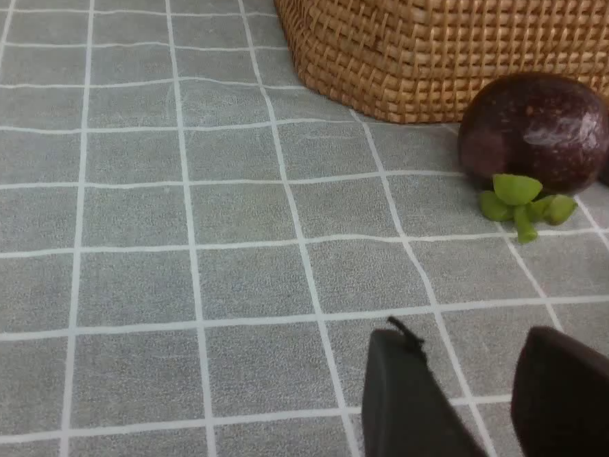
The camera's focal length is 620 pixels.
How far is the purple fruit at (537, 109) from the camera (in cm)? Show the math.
Actual size ≈ 4.6 cm
Edge pixels: (530, 176), (542, 73)
Size in pixels = √((542 − 530)² + (176 − 73)²) = 104 px
Distance from the camera = focal length × actual size ÷ size in pixels = 620 × 4.6 ÷ 104 = 27.4 cm
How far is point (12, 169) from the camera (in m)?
0.282
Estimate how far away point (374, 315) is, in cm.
24.4
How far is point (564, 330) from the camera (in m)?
0.248
